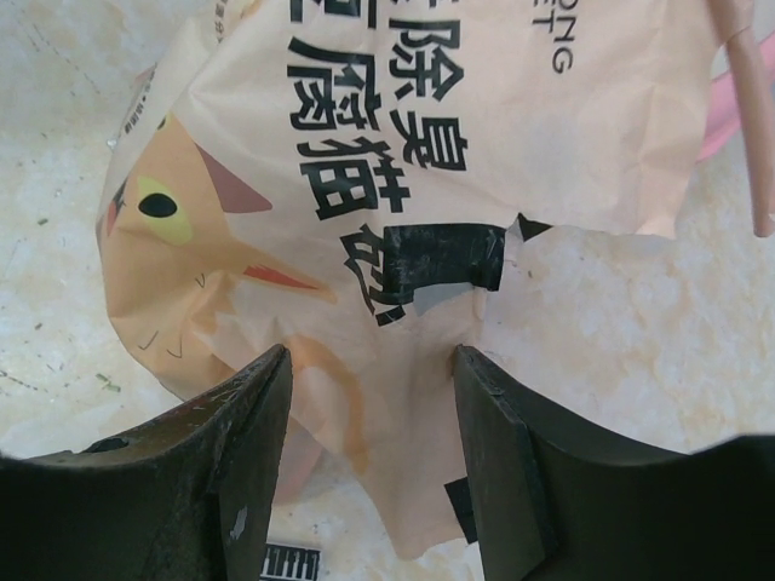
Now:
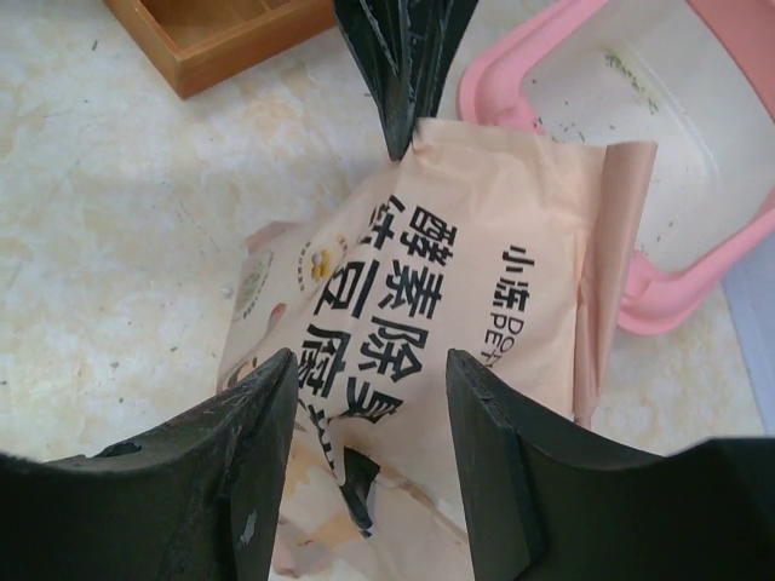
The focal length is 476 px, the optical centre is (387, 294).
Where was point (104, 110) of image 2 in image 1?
out of view
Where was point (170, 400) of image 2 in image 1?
[43, 288]
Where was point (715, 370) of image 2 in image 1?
[747, 234]
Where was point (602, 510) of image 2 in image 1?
on the gripper
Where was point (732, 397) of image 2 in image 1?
[769, 264]
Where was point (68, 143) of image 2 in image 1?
out of view
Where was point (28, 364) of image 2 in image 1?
out of view
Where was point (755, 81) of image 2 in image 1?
out of view
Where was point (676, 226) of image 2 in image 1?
hidden
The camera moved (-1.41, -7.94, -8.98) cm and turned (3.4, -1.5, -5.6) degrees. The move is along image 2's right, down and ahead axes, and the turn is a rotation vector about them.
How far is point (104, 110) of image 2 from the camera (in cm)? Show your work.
In image 1: out of view, so can't triangulate
Depth ≈ 35.8 cm
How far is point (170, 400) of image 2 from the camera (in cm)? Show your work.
In image 1: (43, 288)
Lens distortion: small
With the camera's turn undone = (43, 288) rotated by (-3.4, 1.5, 5.6) degrees = (63, 284)
Parallax in y = 284 - 400 = -116 px
Pixels from centre = 284 - 294 = -10 px
Depth = (focal length × move down - pixels from centre × move ahead) / parallax = (476 × (-7.94) - (-10) × (-8.98)) / (-116) = (-3779.44 - 89.8) / (-116) = -3869.24 / (-116) = 33.4 cm
